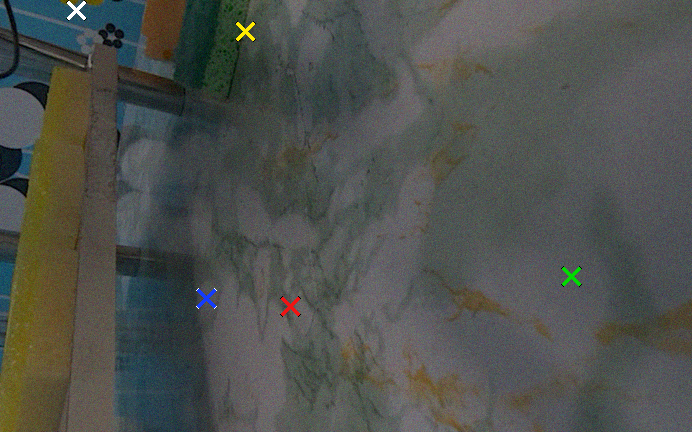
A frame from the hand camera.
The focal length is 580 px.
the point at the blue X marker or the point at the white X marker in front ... the point at the blue X marker
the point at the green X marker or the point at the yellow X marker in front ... the point at the green X marker
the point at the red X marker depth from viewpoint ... 0.219 metres
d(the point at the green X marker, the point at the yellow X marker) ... 0.271 metres
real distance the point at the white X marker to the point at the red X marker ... 0.753 metres
